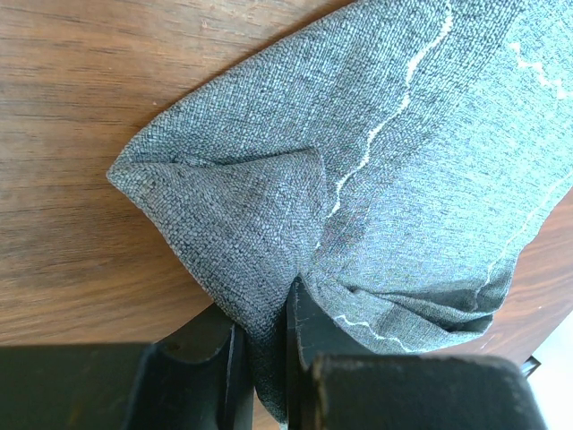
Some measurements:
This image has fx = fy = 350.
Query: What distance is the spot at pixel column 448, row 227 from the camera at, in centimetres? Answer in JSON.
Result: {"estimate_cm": 20.1}
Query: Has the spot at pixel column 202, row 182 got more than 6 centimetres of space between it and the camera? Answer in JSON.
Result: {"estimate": true}
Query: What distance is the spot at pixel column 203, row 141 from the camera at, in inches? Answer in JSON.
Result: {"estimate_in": 4.1}
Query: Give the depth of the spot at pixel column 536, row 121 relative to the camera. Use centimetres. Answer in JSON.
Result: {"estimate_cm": 18.2}
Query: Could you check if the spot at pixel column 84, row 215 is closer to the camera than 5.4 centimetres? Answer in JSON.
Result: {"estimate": false}
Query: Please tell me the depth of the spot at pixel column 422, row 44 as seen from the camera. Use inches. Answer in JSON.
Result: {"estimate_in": 4.6}
